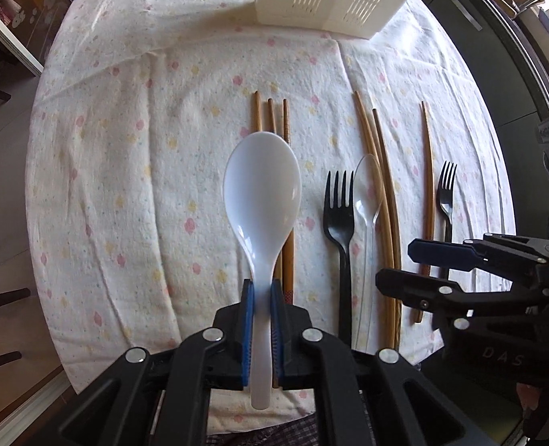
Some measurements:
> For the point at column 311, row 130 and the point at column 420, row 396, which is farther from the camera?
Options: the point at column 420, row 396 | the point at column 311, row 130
the point at column 311, row 130
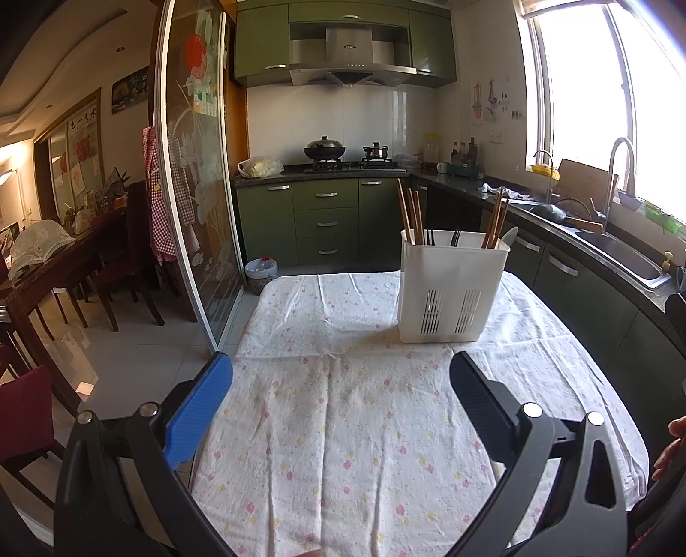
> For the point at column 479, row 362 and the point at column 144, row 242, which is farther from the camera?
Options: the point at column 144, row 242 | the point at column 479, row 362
the point at column 144, row 242
